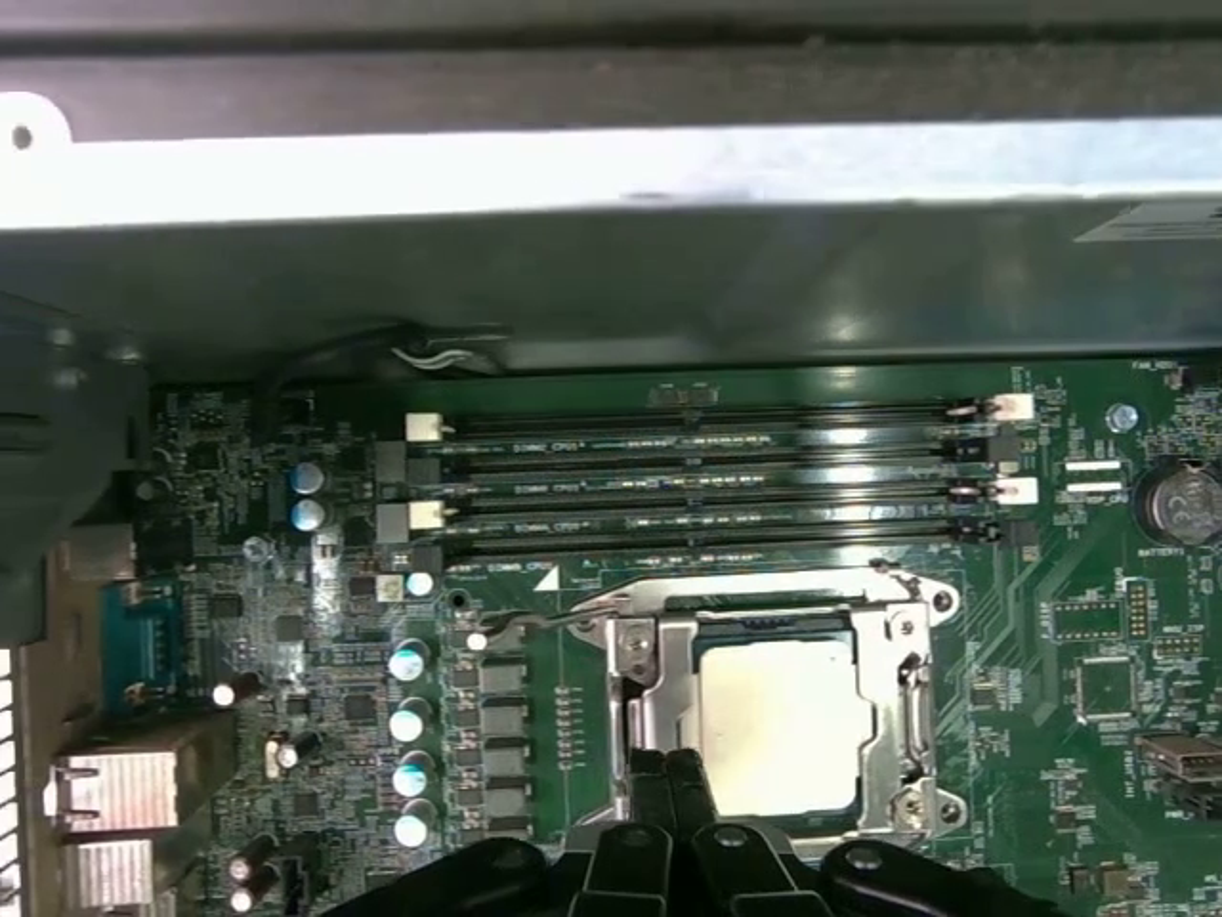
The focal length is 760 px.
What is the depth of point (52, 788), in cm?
15.9
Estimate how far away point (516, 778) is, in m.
0.19
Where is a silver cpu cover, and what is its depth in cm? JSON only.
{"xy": [791, 677], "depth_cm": 18.8}
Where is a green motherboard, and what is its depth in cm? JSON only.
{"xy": [371, 553], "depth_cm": 19.2}
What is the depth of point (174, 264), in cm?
9.7
